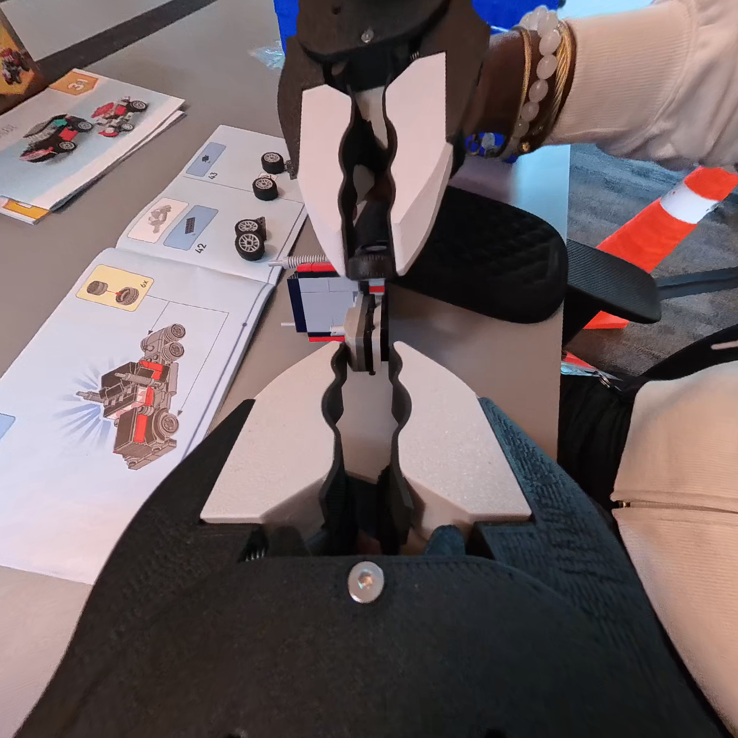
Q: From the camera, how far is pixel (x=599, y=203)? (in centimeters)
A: 152.0
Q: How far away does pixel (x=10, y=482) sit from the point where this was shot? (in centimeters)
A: 16.1
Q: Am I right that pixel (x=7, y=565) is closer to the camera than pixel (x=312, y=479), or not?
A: nope
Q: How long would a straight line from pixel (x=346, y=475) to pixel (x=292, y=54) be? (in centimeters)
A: 21.8
